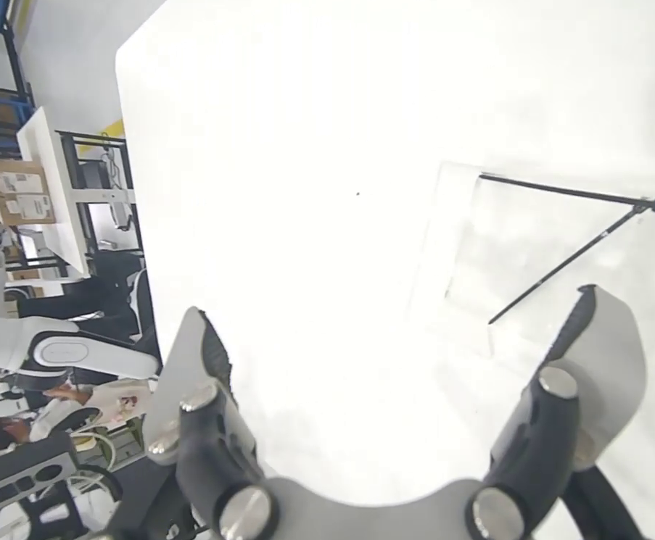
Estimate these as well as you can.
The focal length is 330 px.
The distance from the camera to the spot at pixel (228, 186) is 16 in.
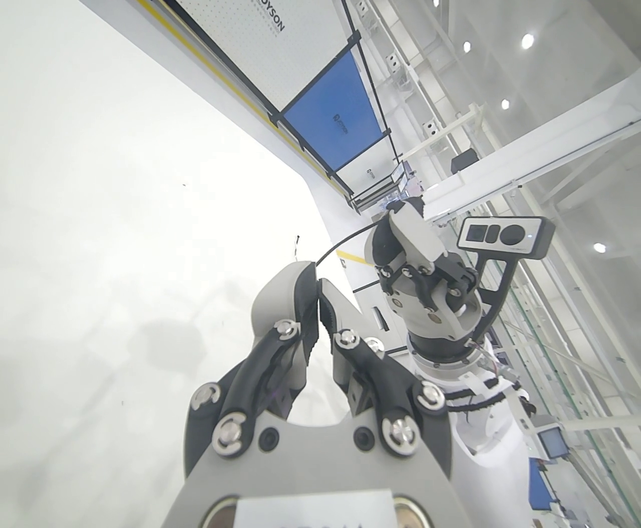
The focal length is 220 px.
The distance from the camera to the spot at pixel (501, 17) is 106 in.
